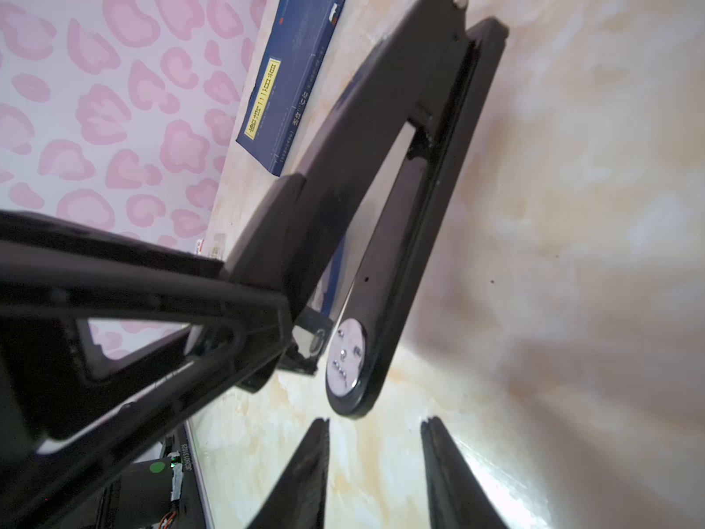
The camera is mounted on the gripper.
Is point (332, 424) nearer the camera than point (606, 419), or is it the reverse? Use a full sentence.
Between point (332, 424) and point (606, 419), the one that comes first in depth is point (606, 419).
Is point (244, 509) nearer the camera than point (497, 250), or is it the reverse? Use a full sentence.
Between point (244, 509) and point (497, 250), the one that comes first in depth is point (497, 250).
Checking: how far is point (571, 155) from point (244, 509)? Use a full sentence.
The Euclidean distance from point (571, 155) to point (244, 509) measures 12.8 in.
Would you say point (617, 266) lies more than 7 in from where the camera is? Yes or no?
no
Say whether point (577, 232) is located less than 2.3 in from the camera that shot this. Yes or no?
no
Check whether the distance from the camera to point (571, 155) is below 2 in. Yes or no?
no
